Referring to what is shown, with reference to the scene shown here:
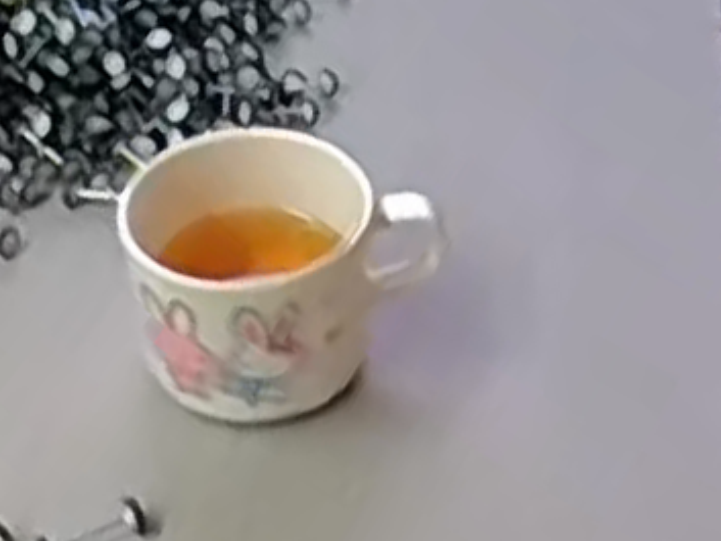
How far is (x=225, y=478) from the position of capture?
1.456ft

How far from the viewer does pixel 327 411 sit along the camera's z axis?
18.30 inches

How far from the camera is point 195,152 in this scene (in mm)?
459

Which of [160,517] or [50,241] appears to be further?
[50,241]

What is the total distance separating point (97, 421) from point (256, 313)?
0.269ft

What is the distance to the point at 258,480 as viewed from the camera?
1.467 feet

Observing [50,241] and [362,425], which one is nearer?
[362,425]

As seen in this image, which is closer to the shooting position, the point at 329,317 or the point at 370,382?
the point at 329,317

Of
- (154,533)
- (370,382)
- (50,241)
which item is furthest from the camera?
(50,241)

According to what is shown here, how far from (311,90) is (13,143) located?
114 mm

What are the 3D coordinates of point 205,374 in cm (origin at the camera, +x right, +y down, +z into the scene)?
(-4.6, 3.1, 43.7)

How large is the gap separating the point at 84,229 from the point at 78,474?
11.1cm

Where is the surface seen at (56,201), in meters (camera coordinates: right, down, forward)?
(-0.109, -0.025, 0.534)

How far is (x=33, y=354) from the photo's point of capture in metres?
0.49

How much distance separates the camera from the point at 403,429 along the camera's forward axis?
1.546 feet

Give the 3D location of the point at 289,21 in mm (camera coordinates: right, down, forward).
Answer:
(-30, -105, 614)

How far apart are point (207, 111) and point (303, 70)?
2.13 inches

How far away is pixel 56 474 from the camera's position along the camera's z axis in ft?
1.46

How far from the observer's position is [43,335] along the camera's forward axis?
49.7 cm

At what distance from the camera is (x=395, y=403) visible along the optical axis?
1.550ft

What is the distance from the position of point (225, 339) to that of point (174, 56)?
163 mm

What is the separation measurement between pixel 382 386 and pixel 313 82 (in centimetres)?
15.3

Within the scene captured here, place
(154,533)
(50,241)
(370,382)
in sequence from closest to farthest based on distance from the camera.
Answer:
(154,533) < (370,382) < (50,241)
